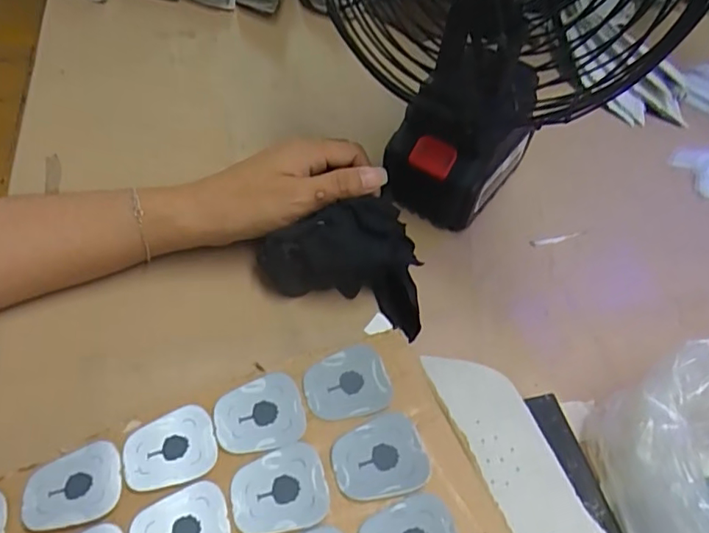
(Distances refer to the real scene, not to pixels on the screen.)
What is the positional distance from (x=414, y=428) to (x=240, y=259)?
6.99 inches

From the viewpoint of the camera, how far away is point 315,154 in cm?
35.8

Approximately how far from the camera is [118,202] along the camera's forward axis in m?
0.326

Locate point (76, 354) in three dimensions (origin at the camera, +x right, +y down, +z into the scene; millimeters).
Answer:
(-160, 50, 323)

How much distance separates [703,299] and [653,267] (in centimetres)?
3.9

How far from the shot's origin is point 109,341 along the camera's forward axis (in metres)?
0.333

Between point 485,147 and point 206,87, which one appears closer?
point 485,147

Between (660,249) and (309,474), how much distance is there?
327mm

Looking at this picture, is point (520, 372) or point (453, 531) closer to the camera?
point (453, 531)

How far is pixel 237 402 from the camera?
0.839ft

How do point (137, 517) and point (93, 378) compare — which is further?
point (93, 378)

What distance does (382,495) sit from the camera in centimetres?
22.9

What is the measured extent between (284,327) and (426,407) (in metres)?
0.120

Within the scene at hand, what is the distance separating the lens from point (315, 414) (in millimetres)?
252

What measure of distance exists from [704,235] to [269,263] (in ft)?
1.092

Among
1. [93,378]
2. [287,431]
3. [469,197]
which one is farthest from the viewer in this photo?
[469,197]

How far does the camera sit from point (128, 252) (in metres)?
0.330

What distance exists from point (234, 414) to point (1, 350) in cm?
16.1

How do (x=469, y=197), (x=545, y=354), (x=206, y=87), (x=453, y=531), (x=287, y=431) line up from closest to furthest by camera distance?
(x=453, y=531) → (x=287, y=431) → (x=545, y=354) → (x=469, y=197) → (x=206, y=87)

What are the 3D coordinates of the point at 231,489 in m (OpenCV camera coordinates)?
(-0.050, 0.091, 0.231)

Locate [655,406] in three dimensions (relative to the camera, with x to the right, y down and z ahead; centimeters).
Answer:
(14.4, 6.7, 27.1)

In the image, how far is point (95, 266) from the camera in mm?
331

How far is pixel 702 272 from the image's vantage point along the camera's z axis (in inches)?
15.95
